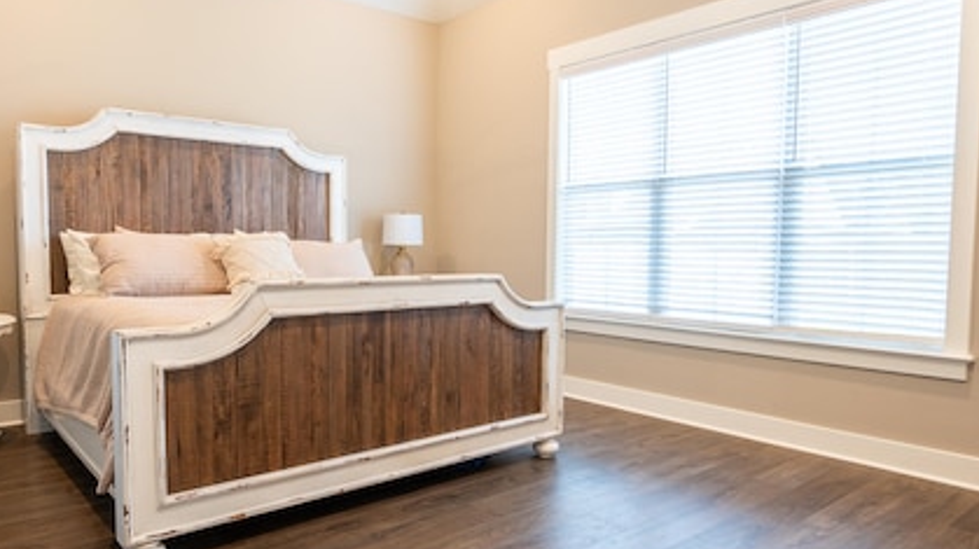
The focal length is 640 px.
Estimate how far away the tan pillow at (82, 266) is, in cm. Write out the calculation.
Endpoints: (76, 230), (85, 295)
True span: about 35.0 cm
Span in the image = sqrt((85 - 76)^2 + (295 - 230)^2) = 66 px
Distance from the camera = focal length * true span / span in the image = 640 * 35.0 / 66 = 339.4 cm
